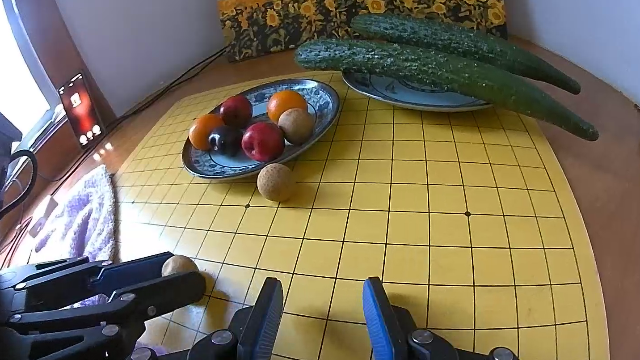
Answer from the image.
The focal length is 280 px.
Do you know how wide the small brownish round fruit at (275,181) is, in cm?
2.4 cm.
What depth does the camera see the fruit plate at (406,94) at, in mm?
226 mm.
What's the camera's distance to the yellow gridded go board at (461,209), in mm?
148 mm.
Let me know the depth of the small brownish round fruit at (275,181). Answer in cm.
16.6 cm.
